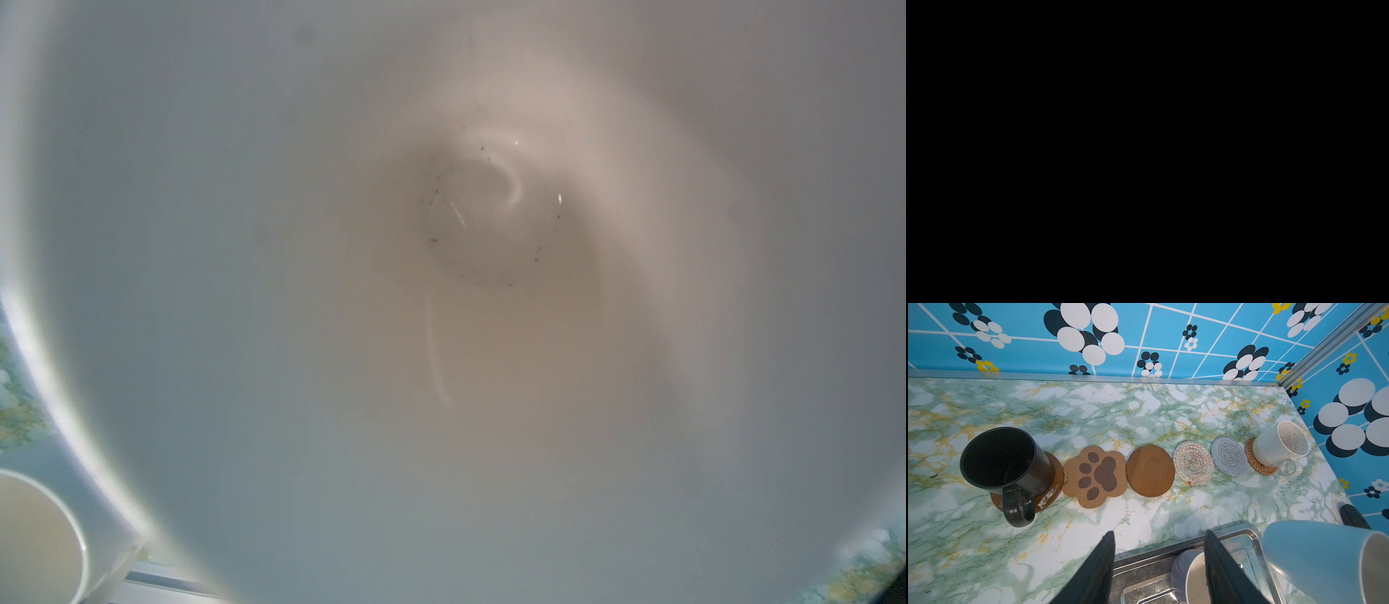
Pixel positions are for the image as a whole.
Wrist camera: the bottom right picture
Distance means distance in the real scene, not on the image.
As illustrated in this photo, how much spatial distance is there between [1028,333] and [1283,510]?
70.8 cm

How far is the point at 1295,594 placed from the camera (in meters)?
0.350

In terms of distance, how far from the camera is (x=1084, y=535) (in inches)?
11.87

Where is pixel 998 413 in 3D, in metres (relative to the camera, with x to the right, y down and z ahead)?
(-0.325, -0.059, 0.346)

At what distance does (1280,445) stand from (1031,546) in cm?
52.5

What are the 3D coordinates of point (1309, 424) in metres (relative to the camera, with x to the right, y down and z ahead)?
(0.580, -0.068, 0.637)

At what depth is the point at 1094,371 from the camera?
0.468m

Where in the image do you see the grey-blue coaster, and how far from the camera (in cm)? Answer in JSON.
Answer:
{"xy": [1229, 456], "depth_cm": 44.5}

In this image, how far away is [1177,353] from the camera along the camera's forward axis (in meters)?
0.480

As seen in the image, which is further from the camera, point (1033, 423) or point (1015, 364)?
point (1015, 364)

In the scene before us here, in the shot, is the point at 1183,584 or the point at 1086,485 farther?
the point at 1086,485

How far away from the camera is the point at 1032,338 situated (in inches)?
14.30

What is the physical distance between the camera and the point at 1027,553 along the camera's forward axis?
10.68 inches

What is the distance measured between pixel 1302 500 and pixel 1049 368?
2.442ft

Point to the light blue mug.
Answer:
[1314, 563]

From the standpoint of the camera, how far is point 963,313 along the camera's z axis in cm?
30.4

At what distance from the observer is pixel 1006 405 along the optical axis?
0.355 metres

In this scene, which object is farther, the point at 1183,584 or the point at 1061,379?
the point at 1061,379

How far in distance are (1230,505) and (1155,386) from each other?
0.354 m
